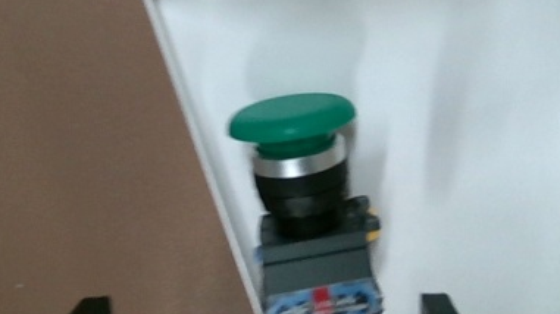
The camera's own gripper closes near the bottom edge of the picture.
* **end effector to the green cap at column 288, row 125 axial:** 0.006 meters.
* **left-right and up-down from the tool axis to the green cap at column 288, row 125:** Right 0.007 meters, then up 0.053 meters.
